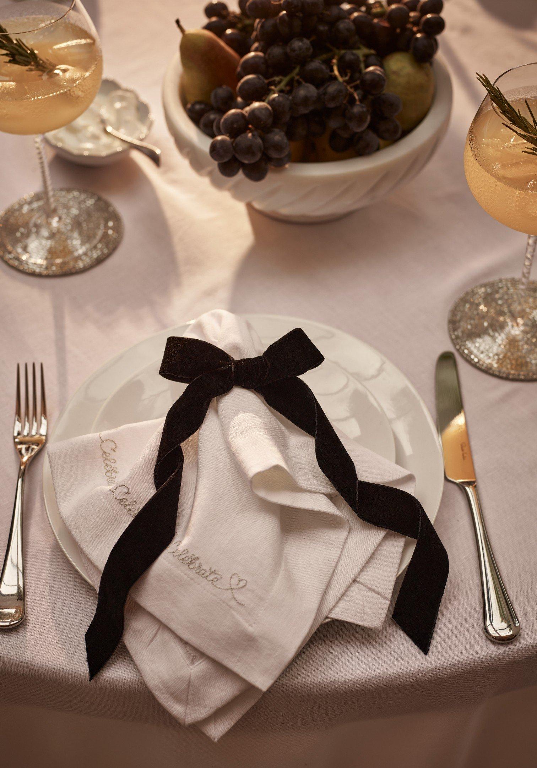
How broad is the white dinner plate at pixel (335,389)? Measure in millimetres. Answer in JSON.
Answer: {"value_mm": 269}
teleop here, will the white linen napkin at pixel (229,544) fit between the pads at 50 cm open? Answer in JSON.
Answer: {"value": true}
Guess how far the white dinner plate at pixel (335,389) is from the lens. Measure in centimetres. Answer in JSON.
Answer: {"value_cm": 72.1}
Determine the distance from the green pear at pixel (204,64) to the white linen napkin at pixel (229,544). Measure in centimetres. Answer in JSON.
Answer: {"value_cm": 43.1}
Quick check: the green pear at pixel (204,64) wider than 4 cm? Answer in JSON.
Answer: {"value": true}
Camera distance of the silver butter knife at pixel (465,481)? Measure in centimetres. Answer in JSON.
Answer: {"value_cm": 71.5}
